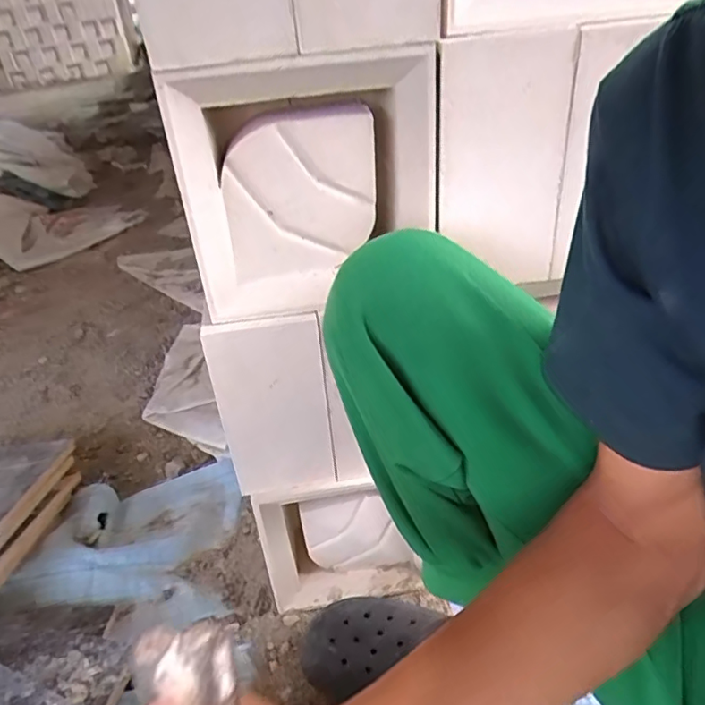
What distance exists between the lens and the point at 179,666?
21.5cm

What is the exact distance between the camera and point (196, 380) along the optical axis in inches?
44.54

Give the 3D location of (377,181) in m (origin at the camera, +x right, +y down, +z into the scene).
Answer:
(0.022, -0.146, 0.488)

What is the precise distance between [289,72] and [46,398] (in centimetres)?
93.3

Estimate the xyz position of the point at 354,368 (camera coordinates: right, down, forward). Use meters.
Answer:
(0.002, 0.011, 0.388)

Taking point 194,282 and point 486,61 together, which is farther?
point 194,282

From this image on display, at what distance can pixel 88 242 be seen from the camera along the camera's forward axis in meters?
1.82

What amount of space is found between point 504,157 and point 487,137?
24mm

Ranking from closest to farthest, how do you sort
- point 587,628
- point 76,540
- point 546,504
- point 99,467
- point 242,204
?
point 587,628, point 546,504, point 242,204, point 76,540, point 99,467

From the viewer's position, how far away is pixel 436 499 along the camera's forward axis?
0.42 meters

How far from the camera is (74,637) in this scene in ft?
2.19

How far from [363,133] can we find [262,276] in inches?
5.69

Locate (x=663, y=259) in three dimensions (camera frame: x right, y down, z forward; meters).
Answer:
(0.135, -0.041, 0.248)

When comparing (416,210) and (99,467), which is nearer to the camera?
(416,210)

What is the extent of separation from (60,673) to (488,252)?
633 millimetres

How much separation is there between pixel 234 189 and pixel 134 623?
0.55m

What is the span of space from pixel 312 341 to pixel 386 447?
5.68 inches

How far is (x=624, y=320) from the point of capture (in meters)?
0.29

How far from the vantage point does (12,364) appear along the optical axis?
3.988 feet

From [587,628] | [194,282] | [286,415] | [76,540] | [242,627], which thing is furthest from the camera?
[194,282]

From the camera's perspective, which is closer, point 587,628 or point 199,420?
point 587,628

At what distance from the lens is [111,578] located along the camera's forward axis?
751mm

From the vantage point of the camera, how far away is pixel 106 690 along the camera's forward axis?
608 millimetres
